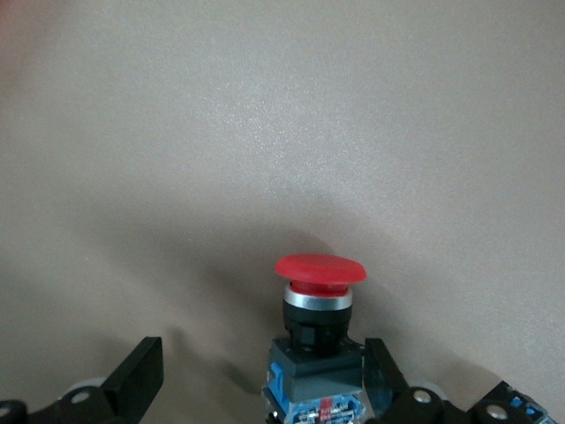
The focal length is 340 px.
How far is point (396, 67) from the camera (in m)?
0.16
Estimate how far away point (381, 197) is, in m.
0.16
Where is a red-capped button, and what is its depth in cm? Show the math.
Pixel: (322, 276)
Opposite edges: (282, 275), (365, 275)
Span in pixels = 365 - 282 = 83 px
Physical span ≈ 3.6 cm
Distance = focal length * physical span / span in pixels = 340 * 3.6 / 83 = 14.7 cm
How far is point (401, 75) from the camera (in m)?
0.16
